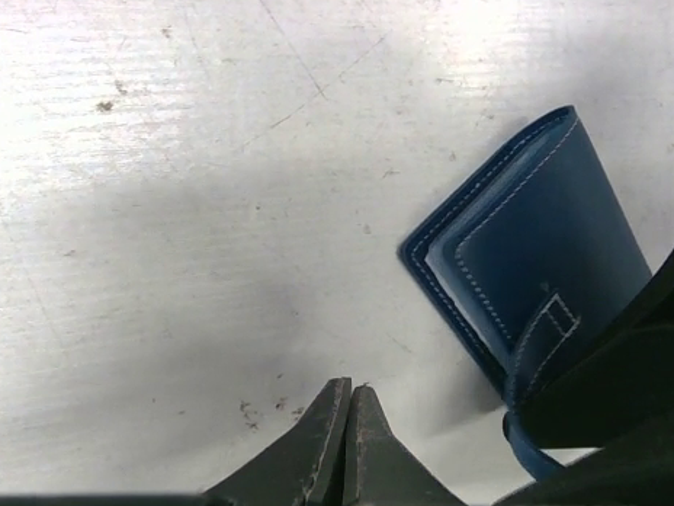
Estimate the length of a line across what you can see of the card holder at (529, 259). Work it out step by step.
Actual span ≈ 7.7 cm
Opposite edges: (447, 321), (615, 198)
Span in the image = √((615 − 447)² + (321 − 198)²) = 208 px
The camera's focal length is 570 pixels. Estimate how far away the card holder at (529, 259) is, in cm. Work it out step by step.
Depth = focal length × actual span / span in the image = 570 × 7.7 / 208 = 21.1 cm
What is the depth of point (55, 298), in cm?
15.6
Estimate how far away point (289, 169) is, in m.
0.174
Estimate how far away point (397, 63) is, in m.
0.180
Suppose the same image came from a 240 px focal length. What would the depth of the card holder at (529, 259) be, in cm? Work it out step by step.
Depth = focal length × actual span / span in the image = 240 × 7.7 / 208 = 8.9 cm
